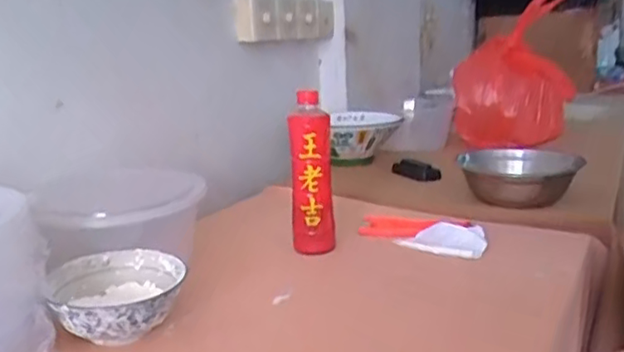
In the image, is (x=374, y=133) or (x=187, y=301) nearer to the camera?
(x=187, y=301)

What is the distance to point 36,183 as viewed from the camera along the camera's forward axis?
862mm

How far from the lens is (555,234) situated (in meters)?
0.954

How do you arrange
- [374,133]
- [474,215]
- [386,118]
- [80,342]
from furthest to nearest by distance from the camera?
[386,118], [374,133], [474,215], [80,342]

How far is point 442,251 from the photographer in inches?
34.70

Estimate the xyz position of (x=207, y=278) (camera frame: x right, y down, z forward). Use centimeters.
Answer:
(-18.5, 18.2, 109.0)

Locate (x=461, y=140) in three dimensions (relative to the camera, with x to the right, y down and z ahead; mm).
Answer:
(416, -98, 1706)

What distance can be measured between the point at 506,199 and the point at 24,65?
2.485 feet

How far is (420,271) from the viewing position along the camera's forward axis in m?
0.895

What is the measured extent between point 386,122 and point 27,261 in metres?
0.976

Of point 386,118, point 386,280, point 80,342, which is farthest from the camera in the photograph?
point 386,118

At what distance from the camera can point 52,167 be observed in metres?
0.877

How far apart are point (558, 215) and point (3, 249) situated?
0.805 m

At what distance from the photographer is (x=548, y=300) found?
0.935 meters

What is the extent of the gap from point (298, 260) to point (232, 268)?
6.68 inches

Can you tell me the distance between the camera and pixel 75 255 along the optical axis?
719mm

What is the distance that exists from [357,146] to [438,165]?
0.178m

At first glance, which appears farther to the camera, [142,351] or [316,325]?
[316,325]

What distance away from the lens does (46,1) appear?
0.830 meters

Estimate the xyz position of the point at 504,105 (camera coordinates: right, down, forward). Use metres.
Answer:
(0.449, -0.165, 1.429)

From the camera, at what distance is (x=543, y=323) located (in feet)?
3.110

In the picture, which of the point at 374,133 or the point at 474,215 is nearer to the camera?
the point at 474,215

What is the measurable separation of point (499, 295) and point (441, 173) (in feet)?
1.302
